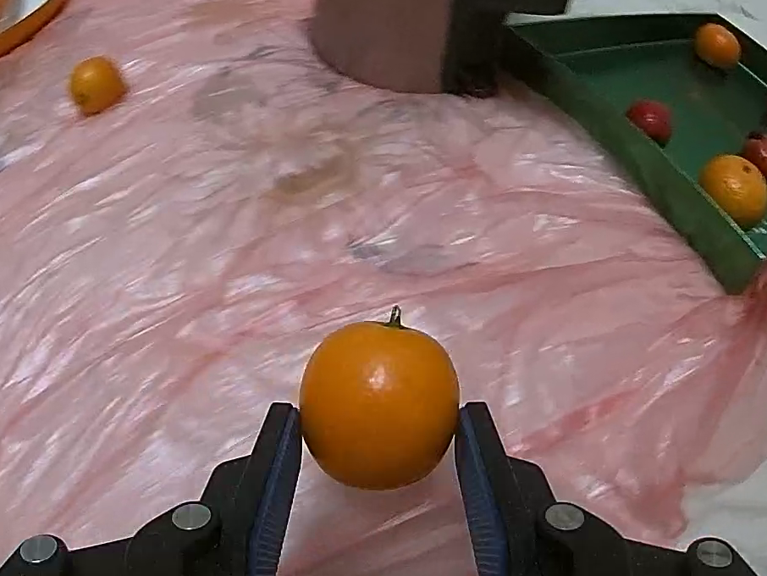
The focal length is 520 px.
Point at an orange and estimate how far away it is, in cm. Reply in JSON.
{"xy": [377, 386], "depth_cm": 10.7}
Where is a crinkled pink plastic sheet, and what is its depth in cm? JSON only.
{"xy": [91, 306], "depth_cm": 20.5}
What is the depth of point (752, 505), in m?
0.16
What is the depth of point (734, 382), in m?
0.19
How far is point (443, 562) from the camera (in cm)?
15.0
